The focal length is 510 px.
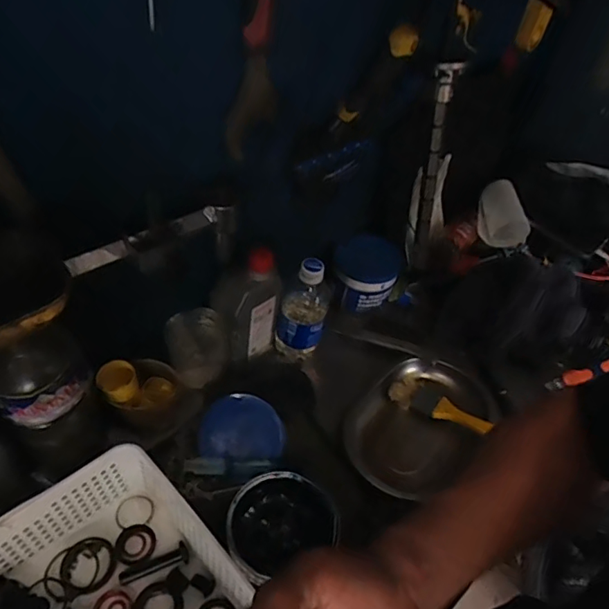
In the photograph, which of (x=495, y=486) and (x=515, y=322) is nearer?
(x=495, y=486)

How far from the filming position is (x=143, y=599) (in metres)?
0.482

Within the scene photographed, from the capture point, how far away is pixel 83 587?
1.599 feet

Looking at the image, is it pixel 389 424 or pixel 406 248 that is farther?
pixel 406 248

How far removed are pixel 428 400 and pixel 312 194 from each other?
30.9 centimetres

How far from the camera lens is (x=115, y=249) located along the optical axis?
0.476 metres

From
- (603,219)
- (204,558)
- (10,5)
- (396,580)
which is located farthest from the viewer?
(603,219)

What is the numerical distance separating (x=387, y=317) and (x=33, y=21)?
0.563 m

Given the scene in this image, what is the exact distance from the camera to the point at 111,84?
15.99 inches

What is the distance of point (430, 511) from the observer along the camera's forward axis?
34.2 cm

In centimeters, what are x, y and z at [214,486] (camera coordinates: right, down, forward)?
(-10.1, 20.4, 57.7)

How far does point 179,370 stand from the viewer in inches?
25.00

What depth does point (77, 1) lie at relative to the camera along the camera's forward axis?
358 millimetres

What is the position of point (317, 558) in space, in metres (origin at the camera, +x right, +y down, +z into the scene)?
(0.007, 0.132, 0.268)

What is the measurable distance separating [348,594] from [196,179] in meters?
0.379

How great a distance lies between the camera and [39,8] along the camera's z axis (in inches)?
13.77

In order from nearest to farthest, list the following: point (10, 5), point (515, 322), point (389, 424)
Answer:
point (10, 5)
point (389, 424)
point (515, 322)

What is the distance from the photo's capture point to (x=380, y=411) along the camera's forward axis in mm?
680

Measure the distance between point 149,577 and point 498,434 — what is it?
0.422 metres

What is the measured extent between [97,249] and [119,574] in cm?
30.9

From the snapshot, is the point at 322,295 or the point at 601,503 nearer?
the point at 601,503

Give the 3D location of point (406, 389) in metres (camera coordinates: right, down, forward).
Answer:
(0.135, 0.113, 0.681)

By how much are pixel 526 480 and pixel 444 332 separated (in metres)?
0.423
